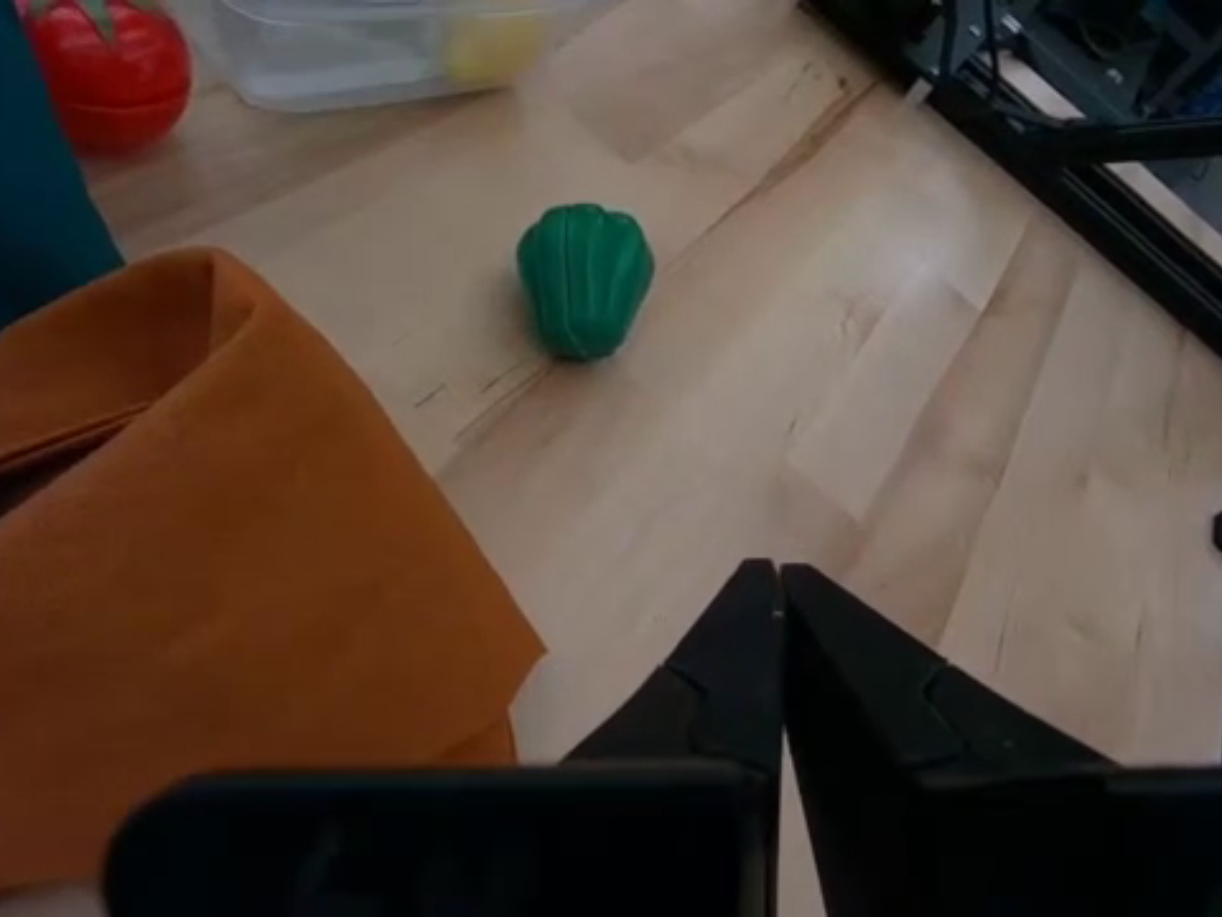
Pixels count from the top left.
- the dark green pepper width (real): 47 millimetres
